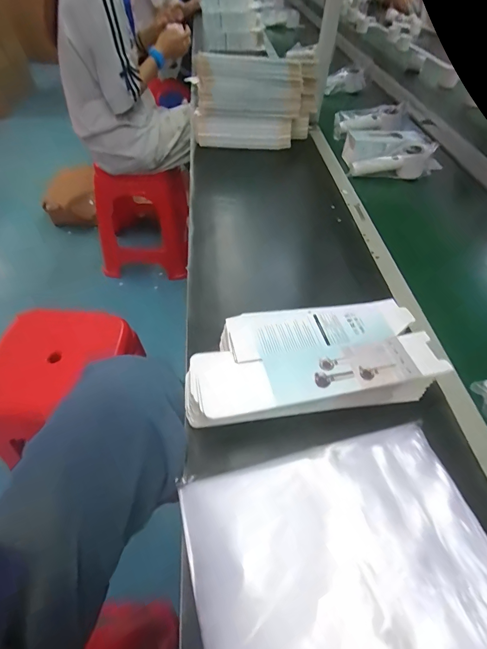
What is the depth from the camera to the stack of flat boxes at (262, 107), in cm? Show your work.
Opposite edges: (195, 106), (315, 106)
Physical size across the line of sight: about 27.2 cm
Apparent size = 315 - 195 = 120 px
Focal length: about 350 px
Distance = focal length * physical size / apparent size = 350 * 27.2 / 120 = 79.3 cm
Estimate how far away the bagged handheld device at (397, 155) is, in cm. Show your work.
Opposite edges: (343, 147), (438, 147)
Physical size across the line of sight: about 20.7 cm
Apparent size = 438 - 343 = 95 px
Distance = focal length * physical size / apparent size = 350 * 20.7 / 95 = 76.3 cm
